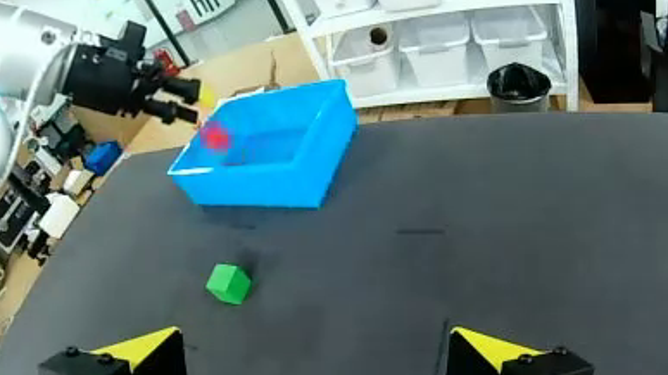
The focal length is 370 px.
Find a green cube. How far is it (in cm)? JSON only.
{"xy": [230, 282], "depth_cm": 35.3}
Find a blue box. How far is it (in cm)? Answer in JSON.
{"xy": [285, 175], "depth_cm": 38.4}
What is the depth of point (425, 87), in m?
1.518
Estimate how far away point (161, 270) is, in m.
0.454
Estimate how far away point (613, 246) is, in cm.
24.3
